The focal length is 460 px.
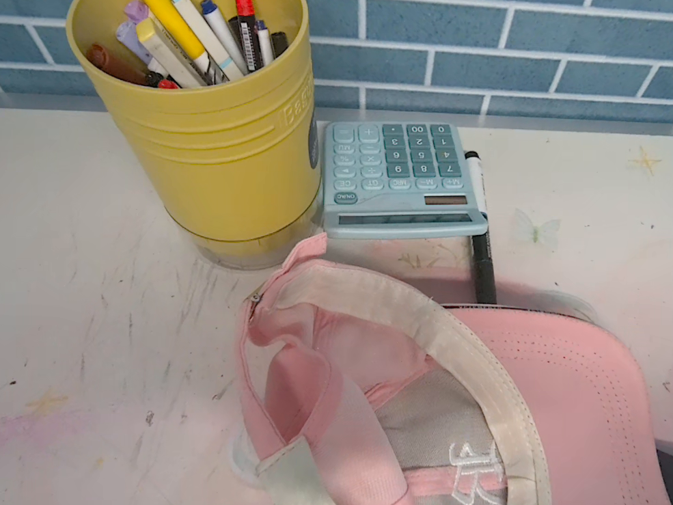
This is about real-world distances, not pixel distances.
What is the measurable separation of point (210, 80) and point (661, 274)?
0.37 metres

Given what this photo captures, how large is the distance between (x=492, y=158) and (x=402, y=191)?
4.28 inches

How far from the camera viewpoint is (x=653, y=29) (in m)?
0.38

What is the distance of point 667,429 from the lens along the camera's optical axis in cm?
27.6

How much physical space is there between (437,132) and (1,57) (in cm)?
38.0

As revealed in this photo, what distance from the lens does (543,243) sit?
0.36 m

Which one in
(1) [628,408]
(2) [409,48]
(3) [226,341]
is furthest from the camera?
(2) [409,48]

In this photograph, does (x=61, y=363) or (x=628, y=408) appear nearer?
(x=628, y=408)

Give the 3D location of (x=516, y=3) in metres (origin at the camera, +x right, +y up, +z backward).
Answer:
(0.148, 0.189, -0.366)

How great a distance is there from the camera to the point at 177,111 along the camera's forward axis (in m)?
0.24

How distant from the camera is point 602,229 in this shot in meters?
0.36

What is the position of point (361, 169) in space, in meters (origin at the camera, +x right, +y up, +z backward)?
(0.023, 0.061, -0.381)

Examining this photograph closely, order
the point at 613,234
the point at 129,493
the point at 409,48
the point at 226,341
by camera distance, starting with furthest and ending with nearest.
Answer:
the point at 409,48 → the point at 613,234 → the point at 226,341 → the point at 129,493

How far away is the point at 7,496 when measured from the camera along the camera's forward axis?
28.9 centimetres

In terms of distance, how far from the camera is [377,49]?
0.40 metres

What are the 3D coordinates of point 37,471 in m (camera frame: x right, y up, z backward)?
(-0.170, -0.121, -0.295)

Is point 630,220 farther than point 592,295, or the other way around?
point 630,220

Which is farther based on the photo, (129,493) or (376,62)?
(376,62)

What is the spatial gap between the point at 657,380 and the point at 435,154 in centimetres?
24.2

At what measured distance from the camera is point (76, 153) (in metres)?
0.44

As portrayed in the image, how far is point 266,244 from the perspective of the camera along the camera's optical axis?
1.096 feet

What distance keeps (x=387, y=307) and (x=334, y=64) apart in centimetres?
25.8
